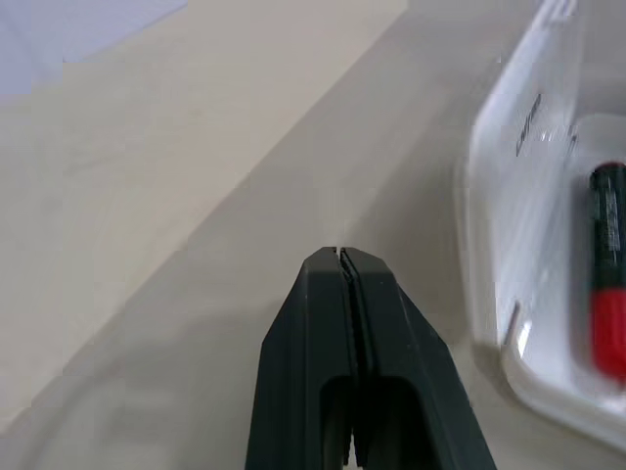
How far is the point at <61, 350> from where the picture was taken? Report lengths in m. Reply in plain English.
Relative to the camera, the point at <61, 350> sits at a depth of 0.181 meters.
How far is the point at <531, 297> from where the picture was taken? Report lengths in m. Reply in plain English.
Relative to the camera, the point at <531, 297> sits at a depth of 0.161 meters.
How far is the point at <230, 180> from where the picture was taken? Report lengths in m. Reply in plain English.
Relative to the camera, the point at <230, 180> sits at a depth of 0.252 meters.
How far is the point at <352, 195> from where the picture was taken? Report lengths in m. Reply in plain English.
Relative to the camera, the point at <352, 195> sits at a depth of 0.223 meters.
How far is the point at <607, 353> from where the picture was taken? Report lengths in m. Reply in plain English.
Relative to the camera, the point at <607, 353> sits at a depth of 0.138 meters.
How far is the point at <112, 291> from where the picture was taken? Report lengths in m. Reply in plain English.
Relative to the camera, the point at <112, 291> sits at a depth of 0.201 meters.
